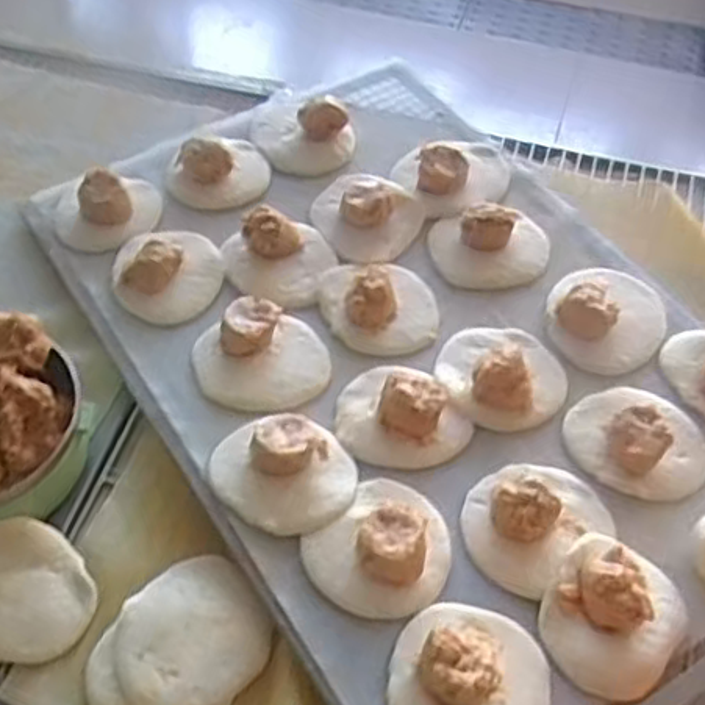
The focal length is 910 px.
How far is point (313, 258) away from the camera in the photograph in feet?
2.442

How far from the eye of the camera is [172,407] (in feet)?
2.084

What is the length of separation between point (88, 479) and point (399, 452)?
215 millimetres

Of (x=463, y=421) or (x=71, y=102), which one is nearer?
(x=463, y=421)

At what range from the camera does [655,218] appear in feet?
2.618

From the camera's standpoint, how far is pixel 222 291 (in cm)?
71.4

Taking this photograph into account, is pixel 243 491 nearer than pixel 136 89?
Yes

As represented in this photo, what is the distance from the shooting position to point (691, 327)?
0.717 metres

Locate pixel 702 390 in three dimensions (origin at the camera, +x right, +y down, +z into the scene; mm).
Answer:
(247, 26, 664)

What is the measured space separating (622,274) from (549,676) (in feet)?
1.141

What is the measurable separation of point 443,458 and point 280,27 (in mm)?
2230

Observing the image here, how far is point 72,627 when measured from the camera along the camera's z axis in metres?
0.553

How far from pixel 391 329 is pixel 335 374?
0.186 feet

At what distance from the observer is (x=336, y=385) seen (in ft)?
2.200

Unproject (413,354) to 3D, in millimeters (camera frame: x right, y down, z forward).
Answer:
(45, 1, 694)

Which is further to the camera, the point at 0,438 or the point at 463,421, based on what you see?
the point at 463,421

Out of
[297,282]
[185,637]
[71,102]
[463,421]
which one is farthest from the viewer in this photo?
[71,102]

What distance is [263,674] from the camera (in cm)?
54.7

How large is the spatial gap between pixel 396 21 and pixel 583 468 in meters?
2.124

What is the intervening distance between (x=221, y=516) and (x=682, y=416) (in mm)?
329

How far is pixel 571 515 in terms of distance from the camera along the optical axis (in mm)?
596

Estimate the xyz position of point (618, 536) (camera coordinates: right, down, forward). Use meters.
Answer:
(0.167, 0.117, 0.591)

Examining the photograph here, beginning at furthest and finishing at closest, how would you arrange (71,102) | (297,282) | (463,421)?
(71,102)
(297,282)
(463,421)
